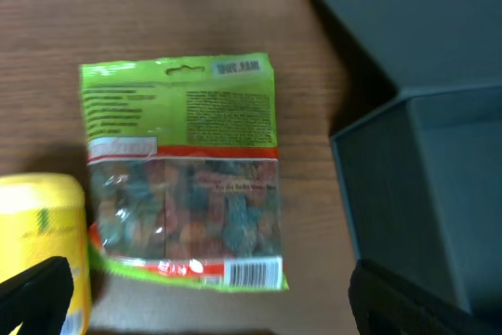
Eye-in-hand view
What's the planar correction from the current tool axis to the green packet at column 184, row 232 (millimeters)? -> left 15mm, down 46mm
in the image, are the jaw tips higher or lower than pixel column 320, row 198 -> lower
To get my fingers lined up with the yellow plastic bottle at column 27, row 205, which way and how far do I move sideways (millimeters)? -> left 93mm
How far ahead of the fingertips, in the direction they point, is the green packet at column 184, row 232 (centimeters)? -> 8.1cm
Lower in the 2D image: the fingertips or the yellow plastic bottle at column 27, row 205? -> the fingertips
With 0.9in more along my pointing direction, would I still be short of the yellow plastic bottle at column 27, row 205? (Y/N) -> Y
